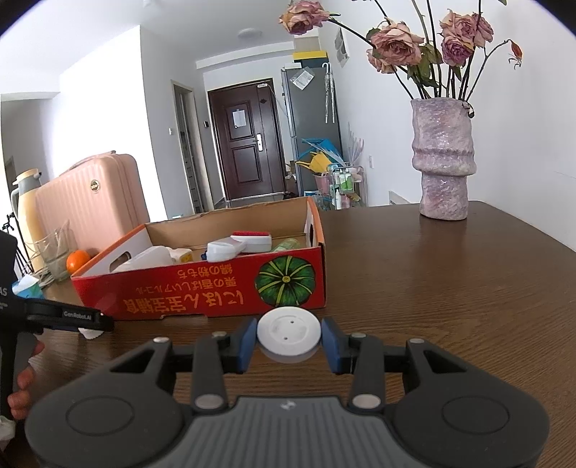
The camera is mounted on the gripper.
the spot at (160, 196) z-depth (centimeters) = 259
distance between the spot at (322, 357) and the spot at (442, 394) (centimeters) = 17
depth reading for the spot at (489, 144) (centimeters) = 49
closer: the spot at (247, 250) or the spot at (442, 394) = spot at (442, 394)
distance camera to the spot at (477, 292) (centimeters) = 25
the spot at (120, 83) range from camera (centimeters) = 200
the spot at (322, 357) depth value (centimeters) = 21
